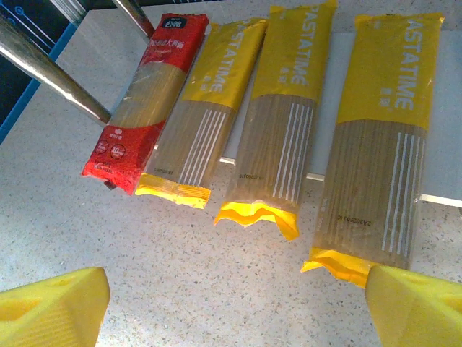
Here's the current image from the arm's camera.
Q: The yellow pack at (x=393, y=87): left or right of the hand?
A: Hmm, right.
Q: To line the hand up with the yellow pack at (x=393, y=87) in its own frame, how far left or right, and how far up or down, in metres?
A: Move the gripper 0.155 m to the right and 0.029 m up.
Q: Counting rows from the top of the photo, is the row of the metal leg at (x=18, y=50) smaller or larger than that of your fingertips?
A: The row number is smaller for the metal leg at (x=18, y=50).
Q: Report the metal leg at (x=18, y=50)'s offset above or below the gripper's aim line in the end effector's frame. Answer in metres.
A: In the gripper's frame, the vertical correction needed to align with the metal leg at (x=18, y=50) is 0.061 m up.
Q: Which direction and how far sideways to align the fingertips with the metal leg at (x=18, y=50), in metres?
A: Close to 0.226 m to the left.
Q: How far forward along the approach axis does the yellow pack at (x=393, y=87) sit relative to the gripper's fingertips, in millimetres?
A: About 215 mm.
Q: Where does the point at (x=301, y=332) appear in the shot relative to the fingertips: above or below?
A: In the shot, the point at (x=301, y=332) is below the fingertips.
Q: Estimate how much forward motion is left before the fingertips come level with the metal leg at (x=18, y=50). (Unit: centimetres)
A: I'd say 25.1 cm.
